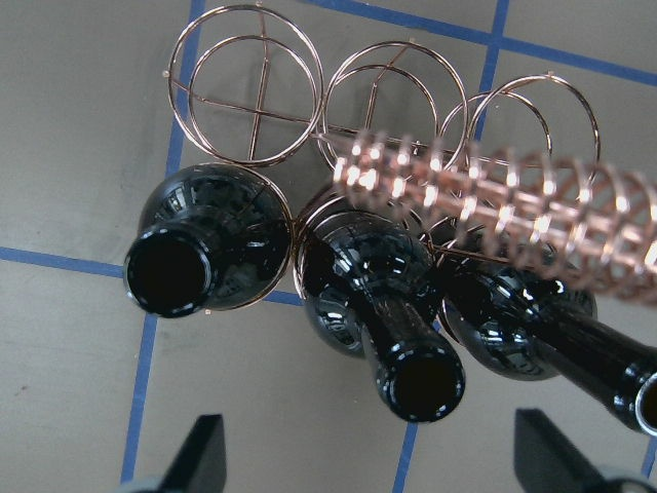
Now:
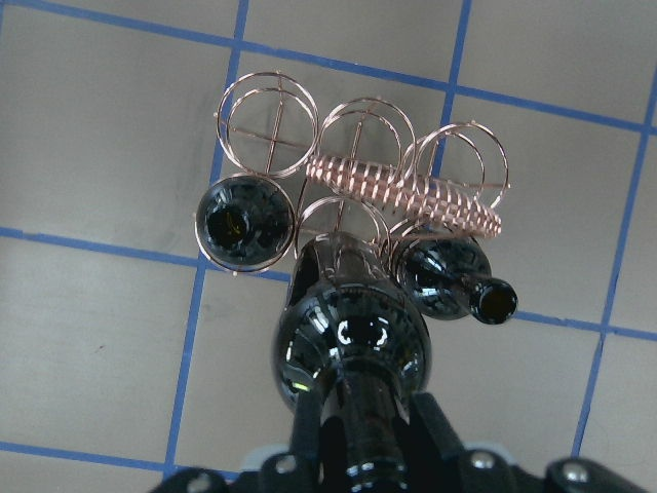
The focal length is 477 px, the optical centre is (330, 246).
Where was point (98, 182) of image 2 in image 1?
[11, 166]
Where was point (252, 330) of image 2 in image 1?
[226, 364]
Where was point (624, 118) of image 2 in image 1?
out of view
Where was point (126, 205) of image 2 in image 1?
[52, 198]
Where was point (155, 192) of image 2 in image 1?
[91, 180]
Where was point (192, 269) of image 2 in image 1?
hidden
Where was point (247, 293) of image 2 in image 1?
[220, 315]
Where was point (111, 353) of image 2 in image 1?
[37, 396]
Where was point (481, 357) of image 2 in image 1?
[524, 395]
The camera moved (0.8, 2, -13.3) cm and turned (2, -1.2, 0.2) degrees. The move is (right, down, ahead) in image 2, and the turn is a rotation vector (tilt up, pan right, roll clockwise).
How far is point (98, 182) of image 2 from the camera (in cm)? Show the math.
Same point in image 1: (11, 166)
Lens distortion: small
Corrected for the turn = (11, 166) rotated by (-2, 1.2, -0.2) degrees = (27, 185)
Disparity in x = 27 - 98 = -71 px
Pixels from centre = 27 - 330 = -303 px
Depth = (focal length × move right - pixels from centre × move ahead) / disparity = (477 × 0.8 - (-303) × (-13.3)) / (-71) = (381.6 - 4029.9) / (-71) = -3648.3 / (-71) = 51.4 cm
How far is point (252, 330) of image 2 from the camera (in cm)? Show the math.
Same point in image 1: (226, 364)
Lens distortion: small
Corrected for the turn = (226, 364) rotated by (-2, 1.2, -0.2) degrees = (236, 382)
Disparity in y = 382 - 330 = 52 px
Pixels from centre = 382 - 246 = 136 px
Depth = (focal length × move down - pixels from centre × move ahead) / disparity = (477 × 2 - 136 × (-13.3)) / 52 = (954 - (-1808.8)) / 52 = 2762.8 / 52 = 53.1 cm
